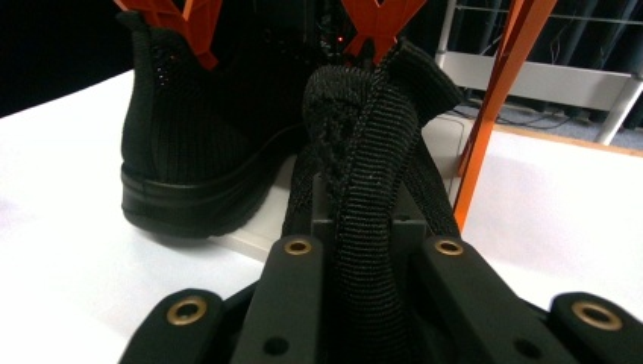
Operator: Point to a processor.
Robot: The camera can't see the processor from here.
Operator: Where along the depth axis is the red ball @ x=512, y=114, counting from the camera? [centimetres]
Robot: I can't spot any red ball.
